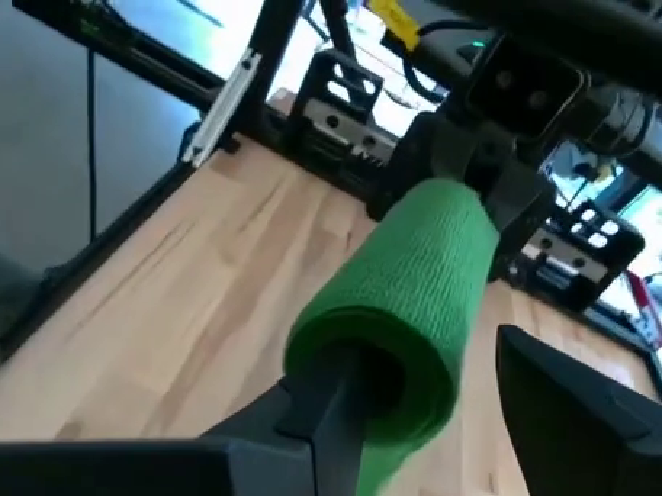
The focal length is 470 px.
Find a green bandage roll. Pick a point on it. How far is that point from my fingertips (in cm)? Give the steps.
Where the fingertips would meet: at (437, 343), depth ≈ 10.9 cm
Green bandage roll: at (398, 302), depth ≈ 9.1 cm
Ahead = object depth - fingertip depth = 9.1 - 10.9 = -1.8 cm
Right of the fingertips ≈ -0.9 cm
Down from the fingertips ≈ -1.1 cm
Straight-line distance = sqrt(ahead^2 + right^2 + down^2) = sqrt((-1.8)^2 + (-0.9)^2 + (-1.1)^2) = 2.3 cm
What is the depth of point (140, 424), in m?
0.318
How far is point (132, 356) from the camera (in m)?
0.347
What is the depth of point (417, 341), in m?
0.088
